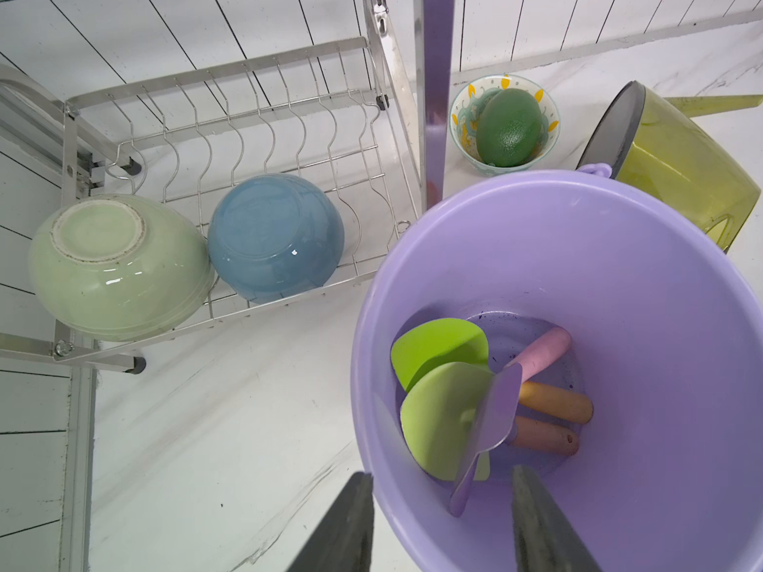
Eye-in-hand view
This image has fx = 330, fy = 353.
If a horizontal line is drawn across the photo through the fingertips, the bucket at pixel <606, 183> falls above it.
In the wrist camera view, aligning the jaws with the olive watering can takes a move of 21.4 cm to the right and 5.1 cm up.
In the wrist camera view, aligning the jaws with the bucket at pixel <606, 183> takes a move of 9.6 cm to the right and 5.7 cm up.
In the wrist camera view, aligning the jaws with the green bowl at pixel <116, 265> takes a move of 21.7 cm to the left and 0.2 cm up.
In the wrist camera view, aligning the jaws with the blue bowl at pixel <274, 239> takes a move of 12.3 cm to the left and 0.7 cm up.
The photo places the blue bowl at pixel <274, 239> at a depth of 26.2 cm.
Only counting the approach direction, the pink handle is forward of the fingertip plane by 17.3 cm.
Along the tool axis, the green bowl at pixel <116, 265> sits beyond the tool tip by 15.0 cm.
